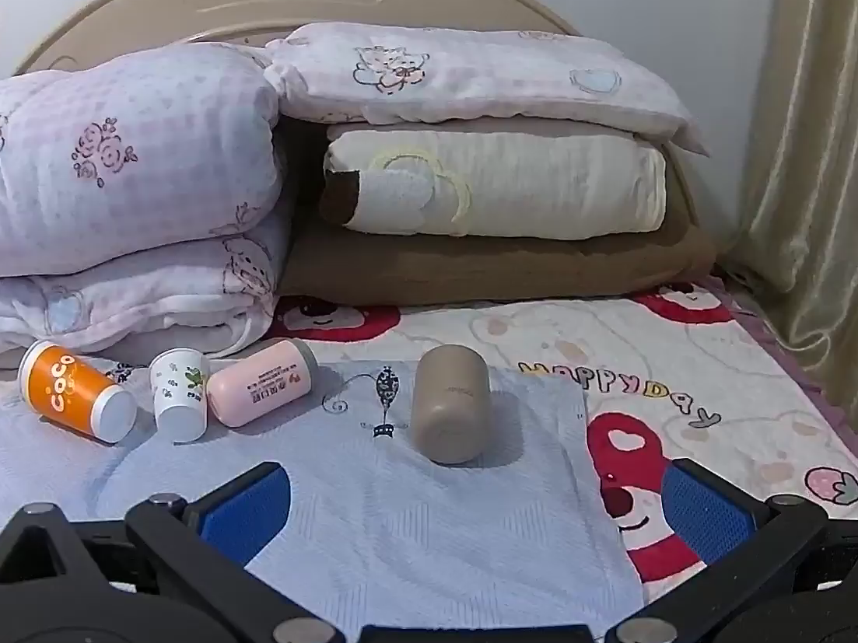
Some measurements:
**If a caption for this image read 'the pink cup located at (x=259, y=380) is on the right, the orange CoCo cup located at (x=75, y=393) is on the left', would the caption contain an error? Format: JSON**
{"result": "no"}

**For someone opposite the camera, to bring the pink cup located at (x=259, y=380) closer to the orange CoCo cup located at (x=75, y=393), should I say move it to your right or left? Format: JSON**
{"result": "right"}

